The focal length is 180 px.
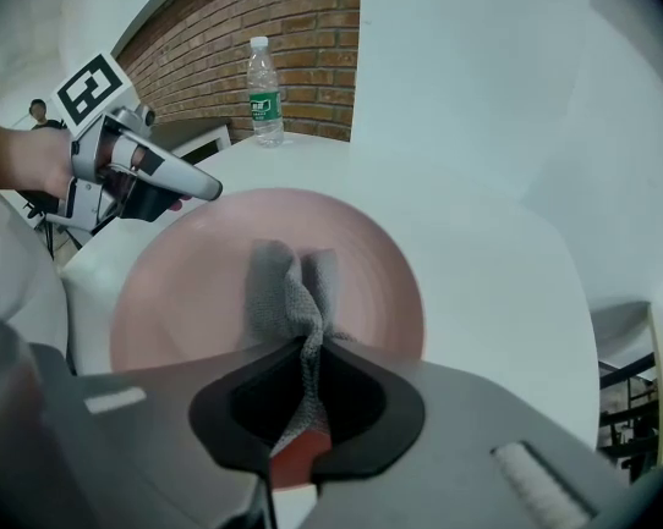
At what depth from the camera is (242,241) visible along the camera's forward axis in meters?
0.19

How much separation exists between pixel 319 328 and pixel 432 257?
6.33 inches

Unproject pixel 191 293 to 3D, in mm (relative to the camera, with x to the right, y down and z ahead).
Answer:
(-133, 31, 148)

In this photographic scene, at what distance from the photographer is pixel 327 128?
1.790 feet

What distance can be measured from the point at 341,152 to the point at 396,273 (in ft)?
1.01

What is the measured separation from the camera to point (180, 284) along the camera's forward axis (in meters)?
0.15

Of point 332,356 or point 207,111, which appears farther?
point 207,111

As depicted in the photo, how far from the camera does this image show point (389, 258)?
0.548 ft

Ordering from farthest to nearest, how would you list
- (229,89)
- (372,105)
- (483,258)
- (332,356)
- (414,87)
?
(229,89), (372,105), (414,87), (483,258), (332,356)

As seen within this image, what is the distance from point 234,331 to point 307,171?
269 millimetres

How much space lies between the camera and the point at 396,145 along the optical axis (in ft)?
1.15

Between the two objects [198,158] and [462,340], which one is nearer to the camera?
[462,340]

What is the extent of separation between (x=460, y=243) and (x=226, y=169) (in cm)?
40.7

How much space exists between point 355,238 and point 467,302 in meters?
0.14

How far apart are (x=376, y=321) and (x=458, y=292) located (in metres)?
0.10

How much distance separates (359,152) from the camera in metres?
0.36

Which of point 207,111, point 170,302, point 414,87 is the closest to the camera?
point 170,302

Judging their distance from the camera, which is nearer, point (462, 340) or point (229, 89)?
point (462, 340)

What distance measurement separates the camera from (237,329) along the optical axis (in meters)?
0.14

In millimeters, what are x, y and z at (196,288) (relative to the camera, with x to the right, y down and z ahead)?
(-130, 26, 152)

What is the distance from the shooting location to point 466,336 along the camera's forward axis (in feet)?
0.49

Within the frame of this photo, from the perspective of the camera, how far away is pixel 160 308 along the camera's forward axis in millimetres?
131

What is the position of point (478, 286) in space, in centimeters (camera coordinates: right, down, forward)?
(16.5, 2.7, 18.2)
